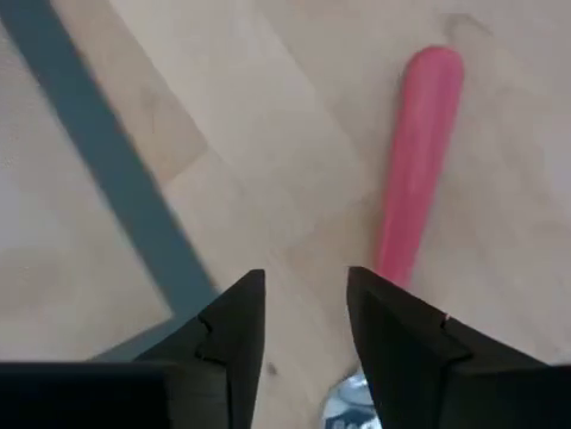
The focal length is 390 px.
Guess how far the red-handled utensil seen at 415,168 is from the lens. About 14.1 centimetres
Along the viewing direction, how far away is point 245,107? About 15.0 centimetres
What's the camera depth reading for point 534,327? About 15.0 centimetres
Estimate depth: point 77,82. About 15.7 centimetres
